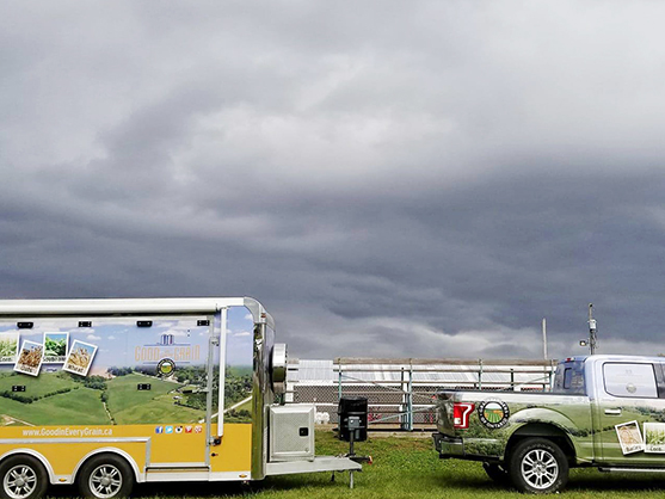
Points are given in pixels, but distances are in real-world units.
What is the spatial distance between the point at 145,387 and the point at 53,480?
1753 millimetres

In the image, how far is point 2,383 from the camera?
478 inches

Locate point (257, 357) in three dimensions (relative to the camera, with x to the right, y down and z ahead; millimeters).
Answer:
(-1064, 1534, 12312)

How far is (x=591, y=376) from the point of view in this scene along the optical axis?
12735 mm

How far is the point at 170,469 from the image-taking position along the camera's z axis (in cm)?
1197

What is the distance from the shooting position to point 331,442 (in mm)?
19330

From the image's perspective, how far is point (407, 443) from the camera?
19775 millimetres

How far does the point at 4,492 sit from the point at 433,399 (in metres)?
13.4

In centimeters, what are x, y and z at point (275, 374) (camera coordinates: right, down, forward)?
(-85, 186, 1293)

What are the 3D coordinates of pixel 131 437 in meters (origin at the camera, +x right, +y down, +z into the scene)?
(-2.76, 2.60, 12.02)

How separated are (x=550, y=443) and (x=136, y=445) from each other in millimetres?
5876

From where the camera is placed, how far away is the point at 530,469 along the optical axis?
1241 cm

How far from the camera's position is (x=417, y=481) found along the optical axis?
1390 cm

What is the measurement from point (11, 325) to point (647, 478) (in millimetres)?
10514

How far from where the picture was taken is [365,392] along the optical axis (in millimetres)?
22978

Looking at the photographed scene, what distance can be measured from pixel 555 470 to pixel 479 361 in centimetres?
1048

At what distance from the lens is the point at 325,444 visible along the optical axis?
1891 centimetres

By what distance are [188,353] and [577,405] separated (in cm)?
566
